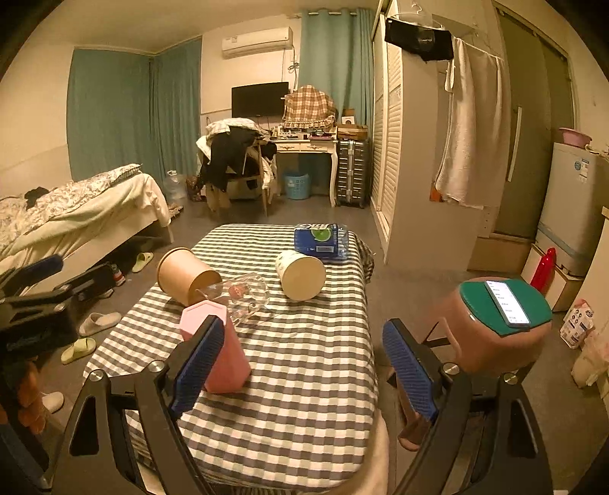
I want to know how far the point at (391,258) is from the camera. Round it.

The camera is 5ft from the point at (391,258).

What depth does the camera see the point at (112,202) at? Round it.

Approximately 3ft.

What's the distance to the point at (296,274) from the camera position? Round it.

Roughly 1ft.

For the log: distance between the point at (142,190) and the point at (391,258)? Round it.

roughly 6ft

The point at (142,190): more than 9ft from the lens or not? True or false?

false

